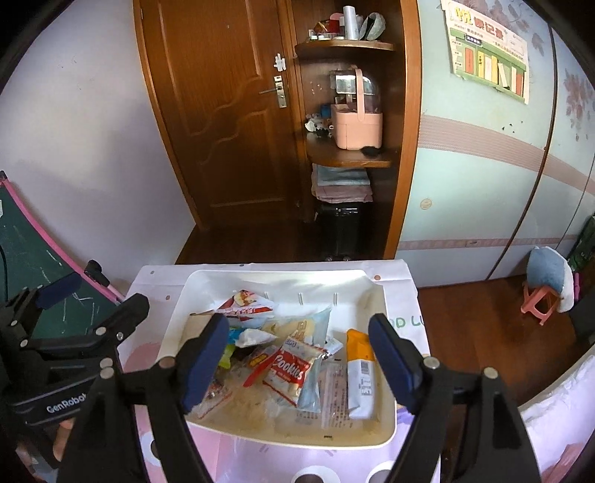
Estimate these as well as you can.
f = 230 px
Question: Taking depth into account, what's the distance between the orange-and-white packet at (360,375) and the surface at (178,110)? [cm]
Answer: The distance is about 152.7 cm.

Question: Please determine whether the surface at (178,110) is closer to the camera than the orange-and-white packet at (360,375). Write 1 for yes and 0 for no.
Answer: 0

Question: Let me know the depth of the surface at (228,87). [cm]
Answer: Looks like 95.8 cm.

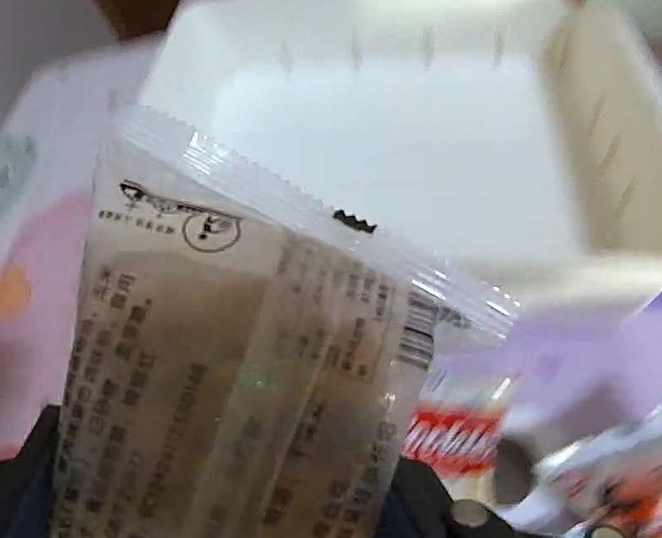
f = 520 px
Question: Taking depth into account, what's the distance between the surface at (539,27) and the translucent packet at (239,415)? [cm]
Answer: The distance is about 38.8 cm.

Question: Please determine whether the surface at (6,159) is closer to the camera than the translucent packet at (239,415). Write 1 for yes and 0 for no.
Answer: 0

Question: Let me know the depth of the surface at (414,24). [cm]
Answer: Looks like 36.6 cm.

